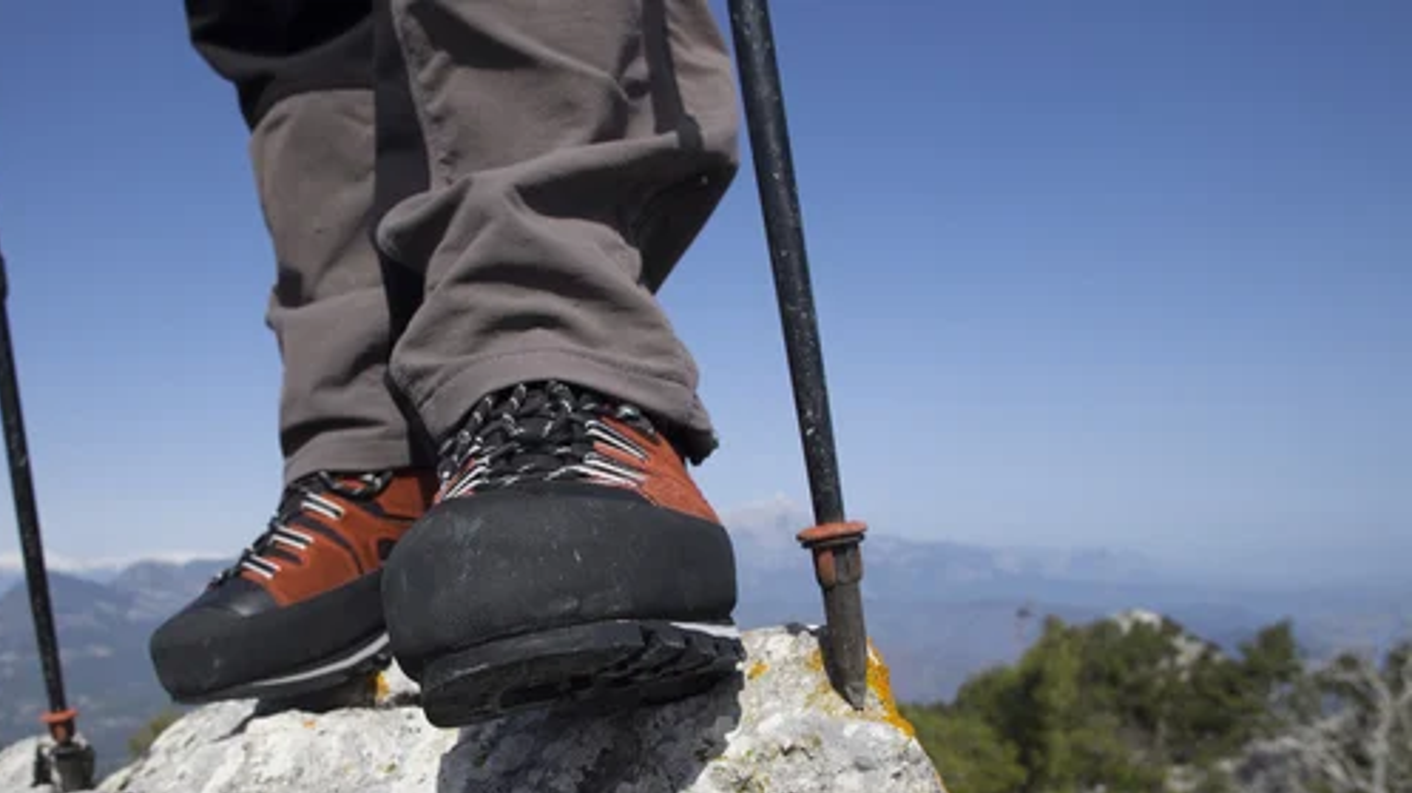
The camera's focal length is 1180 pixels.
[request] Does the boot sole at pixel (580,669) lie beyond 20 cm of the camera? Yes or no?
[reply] yes
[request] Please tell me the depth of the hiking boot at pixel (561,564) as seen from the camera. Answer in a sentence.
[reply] From where the picture was taken, the hiking boot at pixel (561,564) is about 38.6 cm away.
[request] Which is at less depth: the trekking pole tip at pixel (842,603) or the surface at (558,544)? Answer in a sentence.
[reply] Of the trekking pole tip at pixel (842,603) and the surface at (558,544), the shallower in depth is the surface at (558,544).
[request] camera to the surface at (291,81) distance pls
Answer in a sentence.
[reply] Relative to the camera, the surface at (291,81) sits at a depth of 58.8 cm.
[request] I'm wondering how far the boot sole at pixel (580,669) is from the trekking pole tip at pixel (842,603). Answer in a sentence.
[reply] Going straight from the trekking pole tip at pixel (842,603) to the boot sole at pixel (580,669) covers 12.4 cm.
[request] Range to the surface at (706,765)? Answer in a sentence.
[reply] The distance between the lens and the surface at (706,765) is 46.2 cm.
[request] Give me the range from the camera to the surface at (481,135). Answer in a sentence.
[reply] The distance from the camera to the surface at (481,135) is 45.9 cm.
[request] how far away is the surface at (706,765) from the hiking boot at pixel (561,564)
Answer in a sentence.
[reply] The distance of the hiking boot at pixel (561,564) from the surface at (706,765) is about 12.4 cm.
